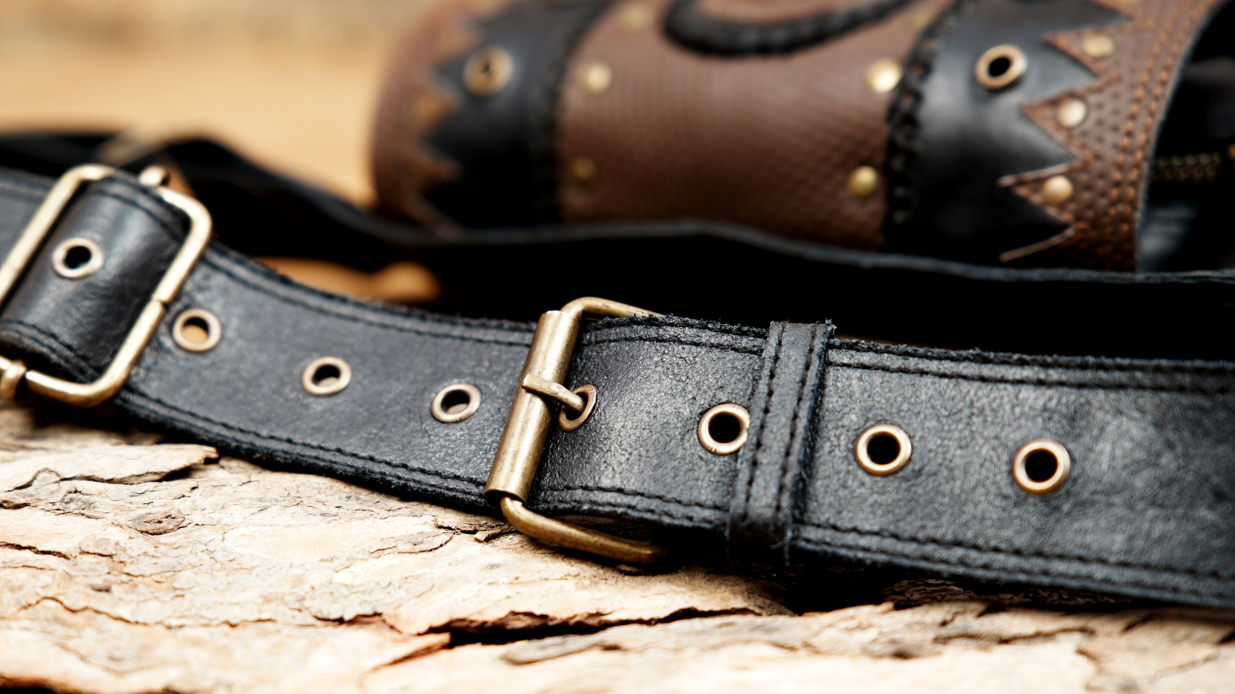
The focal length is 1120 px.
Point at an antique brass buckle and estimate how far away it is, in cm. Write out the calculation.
Pixel: (536, 432)
Edges: (548, 311), (554, 544)
Span in pixels = sqrt((554 - 548)^2 + (544 - 311)^2) = 233 px
True span ≈ 4.4 cm
Distance from the camera = focal length * true span / span in pixels = 1120 * 4.4 / 233 = 21.2 cm
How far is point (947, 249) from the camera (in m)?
0.275
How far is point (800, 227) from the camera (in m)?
0.294
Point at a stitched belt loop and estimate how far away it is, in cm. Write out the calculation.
Pixel: (777, 443)
Edges: (752, 562), (802, 325)
Span in pixels = sqrt((802 - 752)^2 + (562 - 325)^2) = 242 px
True span ≈ 4.3 cm
Distance from the camera = focal length * true span / span in pixels = 1120 * 4.3 / 242 = 19.9 cm
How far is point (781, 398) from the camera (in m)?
0.202
